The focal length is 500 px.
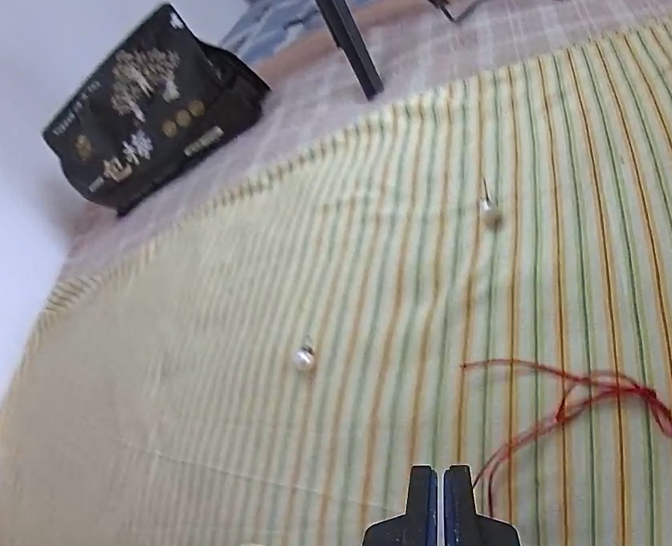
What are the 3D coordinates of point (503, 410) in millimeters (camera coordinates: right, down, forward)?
(56, 46, 155)

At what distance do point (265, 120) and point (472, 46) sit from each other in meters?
0.202

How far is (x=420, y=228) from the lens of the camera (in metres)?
0.232

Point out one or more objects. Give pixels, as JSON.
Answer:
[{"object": "red cord", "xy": [571, 398]}]

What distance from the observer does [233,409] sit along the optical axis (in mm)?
240

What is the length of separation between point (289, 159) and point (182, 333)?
0.142m

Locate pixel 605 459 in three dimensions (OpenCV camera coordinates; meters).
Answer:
(0.081, 0.055, 0.125)

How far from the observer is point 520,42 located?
285 millimetres

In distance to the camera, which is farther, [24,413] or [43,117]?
[43,117]

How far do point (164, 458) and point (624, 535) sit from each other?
0.236 metres

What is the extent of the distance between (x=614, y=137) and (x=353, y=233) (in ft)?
0.453

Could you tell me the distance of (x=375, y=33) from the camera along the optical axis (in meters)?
0.423

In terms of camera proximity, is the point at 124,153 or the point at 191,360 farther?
the point at 124,153

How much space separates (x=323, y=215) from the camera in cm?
28.3

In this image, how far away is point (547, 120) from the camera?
22.4 centimetres

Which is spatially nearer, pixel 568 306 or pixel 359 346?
pixel 568 306

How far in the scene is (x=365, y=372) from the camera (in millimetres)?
201

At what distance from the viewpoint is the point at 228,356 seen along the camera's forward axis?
0.875 ft
